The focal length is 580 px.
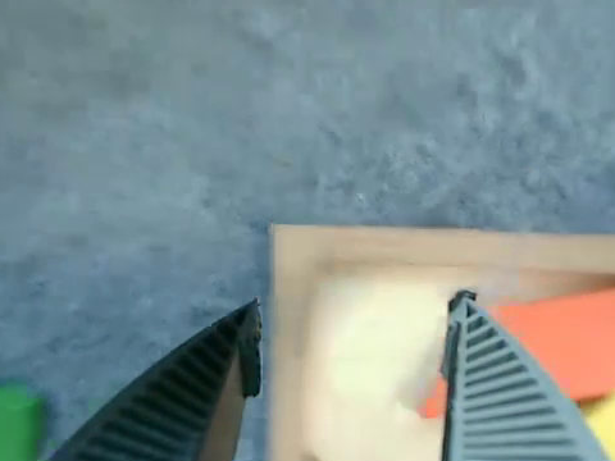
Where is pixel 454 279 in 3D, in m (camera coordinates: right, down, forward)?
(0.039, 0.013, 0.157)

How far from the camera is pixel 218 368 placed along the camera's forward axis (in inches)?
4.29

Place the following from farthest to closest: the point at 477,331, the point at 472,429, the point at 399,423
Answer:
the point at 399,423, the point at 477,331, the point at 472,429

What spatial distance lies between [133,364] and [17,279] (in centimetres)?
4.3

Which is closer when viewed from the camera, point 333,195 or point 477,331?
point 477,331

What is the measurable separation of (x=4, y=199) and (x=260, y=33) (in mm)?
90

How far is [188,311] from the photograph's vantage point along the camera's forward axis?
0.545ft

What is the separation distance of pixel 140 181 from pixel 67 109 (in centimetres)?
3.1

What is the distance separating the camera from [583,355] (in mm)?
148

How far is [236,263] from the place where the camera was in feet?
0.542

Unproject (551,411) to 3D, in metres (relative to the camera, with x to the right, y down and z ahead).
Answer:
(0.038, 0.028, 0.091)

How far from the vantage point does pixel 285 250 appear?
156 mm

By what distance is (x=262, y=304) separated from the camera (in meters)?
0.164

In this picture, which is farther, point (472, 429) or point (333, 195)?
point (333, 195)

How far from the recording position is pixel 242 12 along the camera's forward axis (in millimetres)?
166

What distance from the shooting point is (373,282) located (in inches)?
6.28

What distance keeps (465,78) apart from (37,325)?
14.2 centimetres

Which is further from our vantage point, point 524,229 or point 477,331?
point 524,229

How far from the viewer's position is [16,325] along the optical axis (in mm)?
170

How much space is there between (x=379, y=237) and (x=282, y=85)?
5.2 cm

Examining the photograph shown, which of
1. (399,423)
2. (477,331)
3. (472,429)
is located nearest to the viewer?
(472,429)

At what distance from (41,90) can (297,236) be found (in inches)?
3.51

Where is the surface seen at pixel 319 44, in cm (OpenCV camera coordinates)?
(0.3, -5.3, 16.4)
